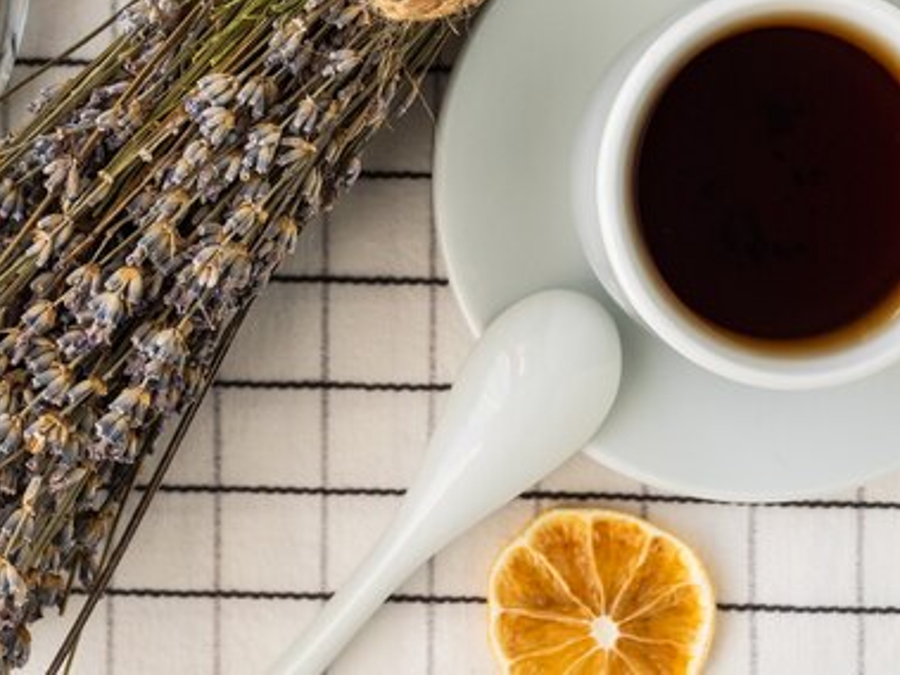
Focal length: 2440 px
How far back from the lens is the black coffee? I need it in meters. A rough figure will do. Just the number. 0.36
